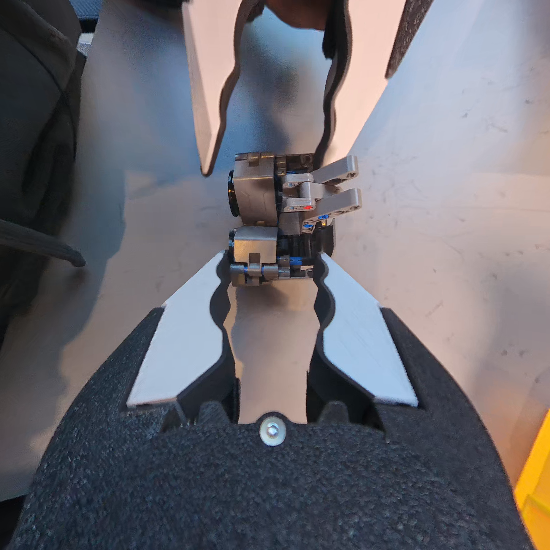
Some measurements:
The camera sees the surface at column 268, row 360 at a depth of 17 centimeters.
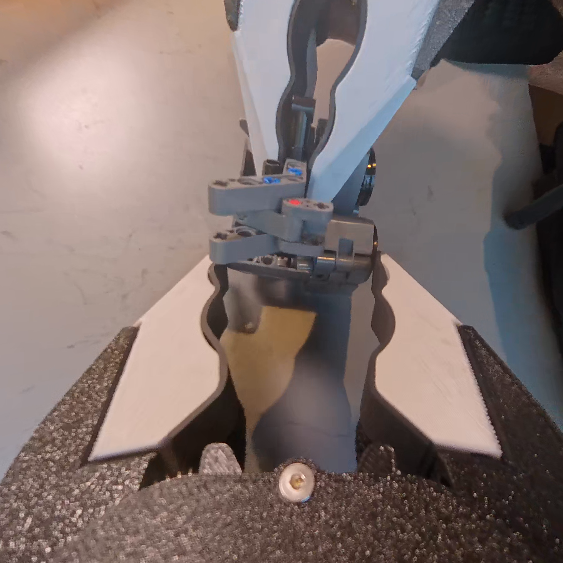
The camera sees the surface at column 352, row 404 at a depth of 15 centimeters.
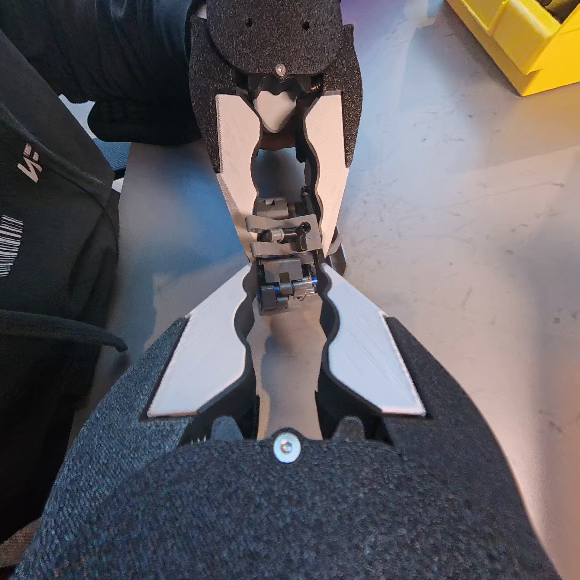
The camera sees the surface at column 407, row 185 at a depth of 22 centimeters.
